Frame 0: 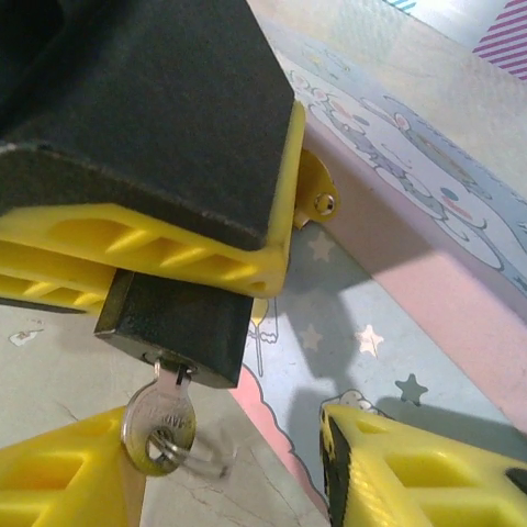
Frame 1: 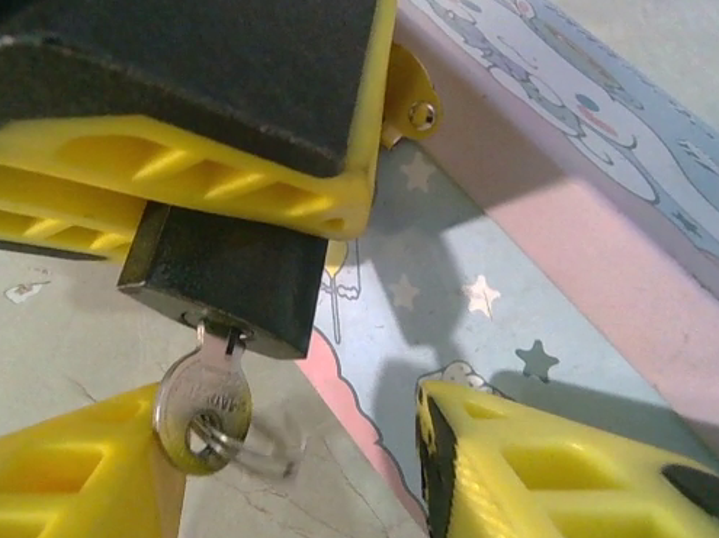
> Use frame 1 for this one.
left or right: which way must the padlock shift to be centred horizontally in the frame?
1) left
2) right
2
